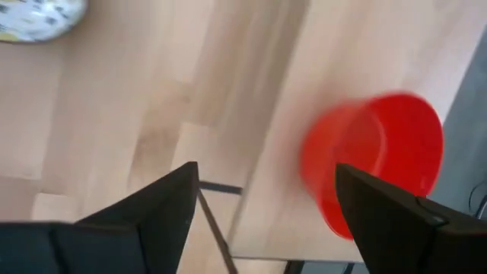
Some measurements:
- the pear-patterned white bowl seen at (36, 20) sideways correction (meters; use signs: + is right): -0.209
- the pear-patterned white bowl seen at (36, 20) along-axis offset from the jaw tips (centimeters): 16.5
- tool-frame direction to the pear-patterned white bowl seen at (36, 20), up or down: up
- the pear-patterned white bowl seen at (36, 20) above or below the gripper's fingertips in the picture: above
